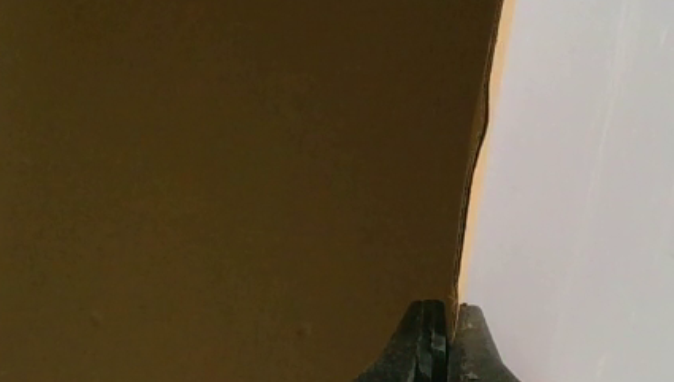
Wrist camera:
Is pixel column 432, row 157 more in the foreground than pixel column 505, row 229?
Answer:
yes
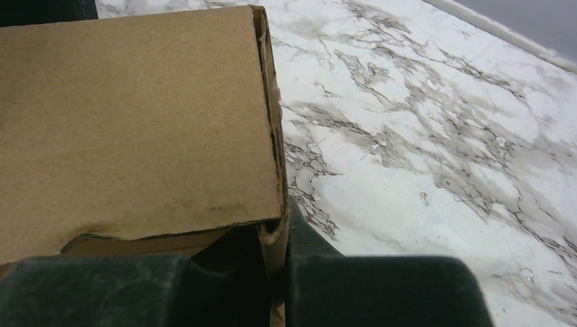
Is pixel column 82, row 29 more in the foreground than pixel column 399, row 103?
Answer:
yes
